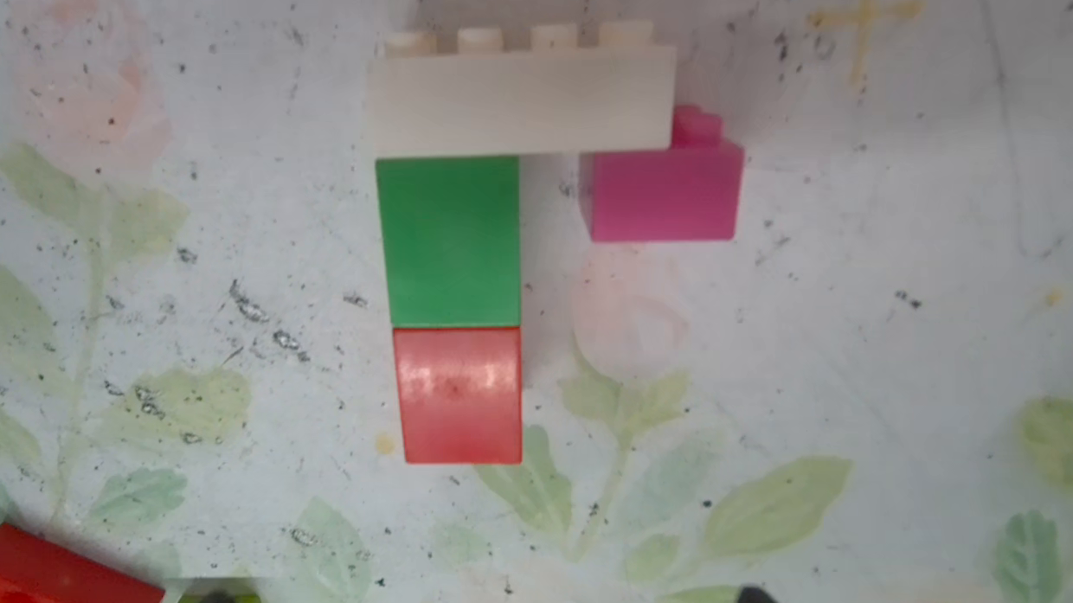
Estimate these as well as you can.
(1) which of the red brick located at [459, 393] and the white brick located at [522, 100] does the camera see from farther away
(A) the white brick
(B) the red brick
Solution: (B)
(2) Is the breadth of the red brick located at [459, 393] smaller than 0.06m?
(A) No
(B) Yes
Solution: (B)
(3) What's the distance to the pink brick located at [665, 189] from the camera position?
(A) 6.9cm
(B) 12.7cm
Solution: (B)
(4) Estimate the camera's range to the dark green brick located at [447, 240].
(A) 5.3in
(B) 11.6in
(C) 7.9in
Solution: (A)
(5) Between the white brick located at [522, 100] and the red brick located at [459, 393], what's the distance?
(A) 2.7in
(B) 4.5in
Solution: (A)
